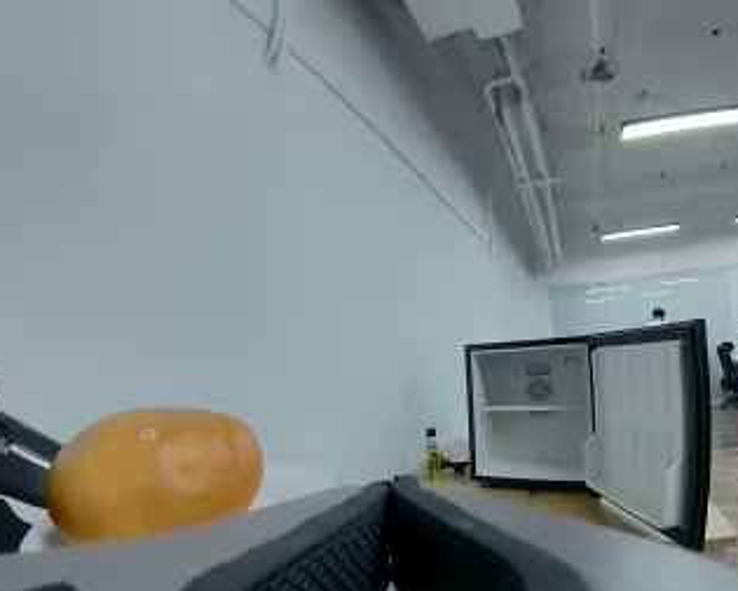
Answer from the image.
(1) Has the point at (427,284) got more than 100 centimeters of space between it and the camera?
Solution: Yes.
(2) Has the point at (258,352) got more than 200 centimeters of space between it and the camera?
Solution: No.
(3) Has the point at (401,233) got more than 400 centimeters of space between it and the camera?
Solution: No.
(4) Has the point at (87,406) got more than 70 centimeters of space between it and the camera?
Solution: No.
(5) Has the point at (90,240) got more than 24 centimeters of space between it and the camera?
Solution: Yes.
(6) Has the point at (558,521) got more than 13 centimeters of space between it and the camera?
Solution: No.
